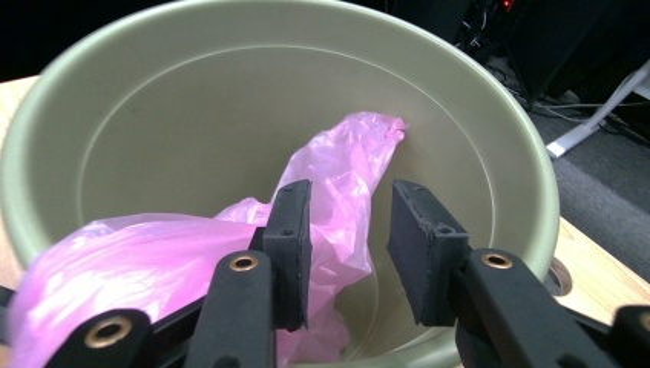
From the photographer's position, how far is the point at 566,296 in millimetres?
328

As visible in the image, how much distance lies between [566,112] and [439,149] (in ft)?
6.234

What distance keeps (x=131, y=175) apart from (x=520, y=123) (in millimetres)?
201

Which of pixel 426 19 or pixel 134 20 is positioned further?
pixel 426 19

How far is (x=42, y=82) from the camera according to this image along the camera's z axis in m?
0.131

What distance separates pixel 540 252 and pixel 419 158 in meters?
0.116

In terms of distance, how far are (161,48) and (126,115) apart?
0.139ft

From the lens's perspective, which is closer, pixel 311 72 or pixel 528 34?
pixel 311 72

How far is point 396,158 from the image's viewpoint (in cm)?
23.5

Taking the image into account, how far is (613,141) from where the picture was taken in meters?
1.598

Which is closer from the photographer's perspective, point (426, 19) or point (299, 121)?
point (299, 121)

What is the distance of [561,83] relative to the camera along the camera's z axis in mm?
1601

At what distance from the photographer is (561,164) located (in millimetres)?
1448

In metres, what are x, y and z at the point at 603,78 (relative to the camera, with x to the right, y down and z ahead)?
(1.331, -0.501, 1.579)

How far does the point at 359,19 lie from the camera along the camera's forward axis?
21.0cm

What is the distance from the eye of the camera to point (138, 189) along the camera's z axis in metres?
0.186

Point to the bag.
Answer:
(338, 175)

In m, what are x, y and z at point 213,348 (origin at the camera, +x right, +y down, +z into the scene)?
(-0.016, 0.024, 0.049)

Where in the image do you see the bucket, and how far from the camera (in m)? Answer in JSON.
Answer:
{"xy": [497, 100], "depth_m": 0.172}
